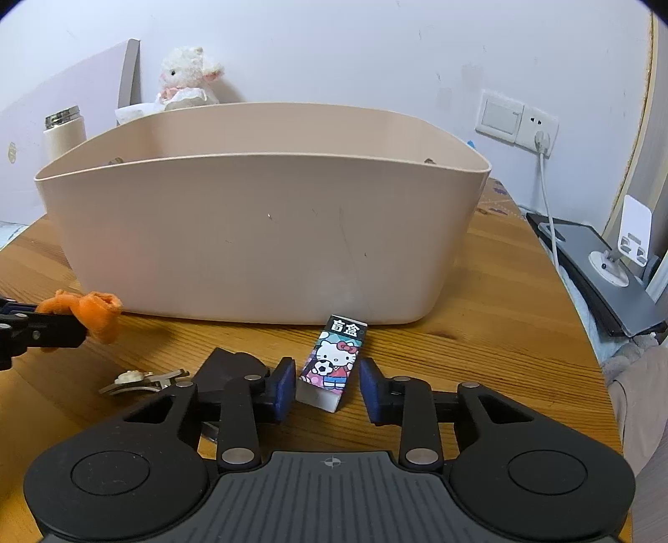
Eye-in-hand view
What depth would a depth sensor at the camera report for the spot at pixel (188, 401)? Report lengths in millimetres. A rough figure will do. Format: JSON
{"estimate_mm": 78}
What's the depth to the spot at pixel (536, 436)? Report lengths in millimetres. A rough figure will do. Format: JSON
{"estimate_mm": 57}
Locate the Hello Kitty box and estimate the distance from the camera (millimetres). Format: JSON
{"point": [334, 361], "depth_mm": 164}
